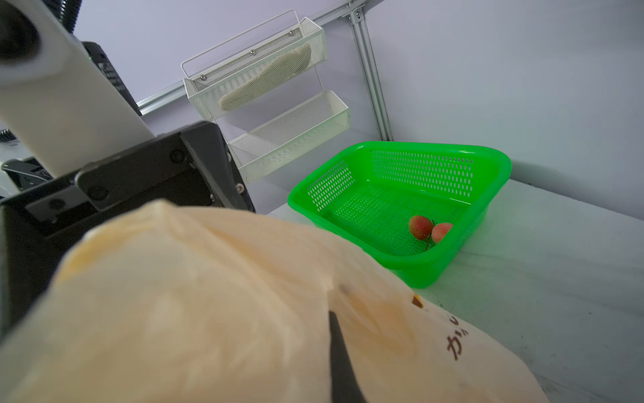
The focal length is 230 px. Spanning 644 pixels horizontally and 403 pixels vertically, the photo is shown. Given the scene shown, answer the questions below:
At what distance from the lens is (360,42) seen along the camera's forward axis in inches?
26.10

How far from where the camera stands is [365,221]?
498mm

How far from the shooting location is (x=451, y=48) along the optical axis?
17.46 inches

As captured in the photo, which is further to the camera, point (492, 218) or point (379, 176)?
point (379, 176)

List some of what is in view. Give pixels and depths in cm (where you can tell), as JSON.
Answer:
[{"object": "bag", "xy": [209, 296]}, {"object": "pink-red fruit", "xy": [442, 232]}, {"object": "basket", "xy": [488, 195], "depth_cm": 29.2}, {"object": "strawberry", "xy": [420, 227], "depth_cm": 38.1}]

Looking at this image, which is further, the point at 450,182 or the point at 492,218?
the point at 450,182

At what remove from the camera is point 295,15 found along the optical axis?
1.957 ft

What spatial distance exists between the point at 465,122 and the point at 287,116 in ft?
1.47

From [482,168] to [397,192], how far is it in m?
0.18

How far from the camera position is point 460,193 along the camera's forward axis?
0.42 m

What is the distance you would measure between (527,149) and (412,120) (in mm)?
302

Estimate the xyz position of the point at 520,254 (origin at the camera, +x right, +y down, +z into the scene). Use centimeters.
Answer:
(28.4, 7.8, 31.5)

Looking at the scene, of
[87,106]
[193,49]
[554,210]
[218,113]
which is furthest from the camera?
[193,49]

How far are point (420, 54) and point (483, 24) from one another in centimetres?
15.7

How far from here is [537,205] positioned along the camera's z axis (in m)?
0.36

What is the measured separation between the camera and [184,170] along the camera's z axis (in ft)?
0.41

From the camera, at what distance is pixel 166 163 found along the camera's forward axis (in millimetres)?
119

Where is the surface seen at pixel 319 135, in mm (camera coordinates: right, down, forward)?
(3, -144, 589)
